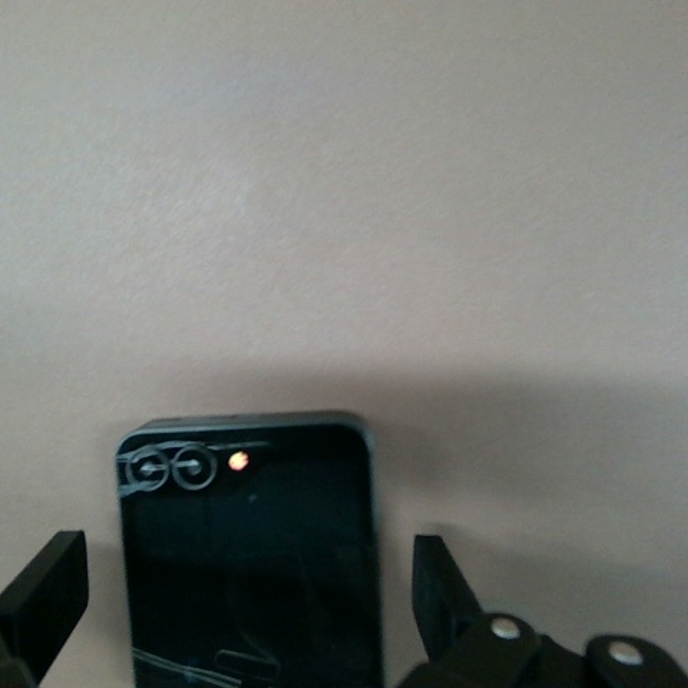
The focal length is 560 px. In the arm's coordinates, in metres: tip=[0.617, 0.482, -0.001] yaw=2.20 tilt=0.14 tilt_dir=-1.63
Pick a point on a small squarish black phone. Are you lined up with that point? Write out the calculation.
Small squarish black phone: pixel (250, 552)
Spot straight below the gripper: (255, 548)
Offset right in the picture ~ 0.001 m
Offset up in the picture ~ 0.003 m
Picture right, in the arm's axes = (cos(yaw), sin(yaw)) = (cos(2.20), sin(2.20)) = (-0.589, 0.808)
Picture up, in the arm's axes = (-sin(yaw), cos(yaw)) = (-0.808, -0.589)
Move = offset right * picture right + offset up * picture up = 0.001 * (-0.589, 0.808) + 0.003 * (-0.808, -0.589) = (-0.003, -0.001) m
Target = tip + move = (0.617, 0.482) + (-0.003, -0.001) = (0.614, 0.481) m
Distance to move = sqrt((-0.003)**2 + (-0.001)**2) = 0.003 m
Lined up (within 0.02 m)? 0.003 < 0.02, so yes
